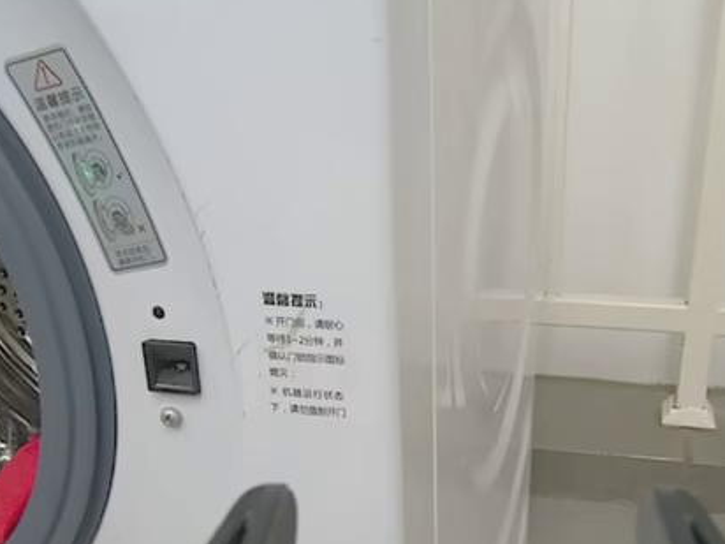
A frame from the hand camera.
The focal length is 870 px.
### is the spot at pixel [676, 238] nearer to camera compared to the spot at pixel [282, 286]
No

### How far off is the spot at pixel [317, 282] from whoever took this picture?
305 mm

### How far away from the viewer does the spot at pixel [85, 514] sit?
386 mm

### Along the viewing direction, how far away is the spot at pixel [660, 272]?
1260 mm

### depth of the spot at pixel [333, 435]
318 mm

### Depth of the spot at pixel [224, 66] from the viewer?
298 mm

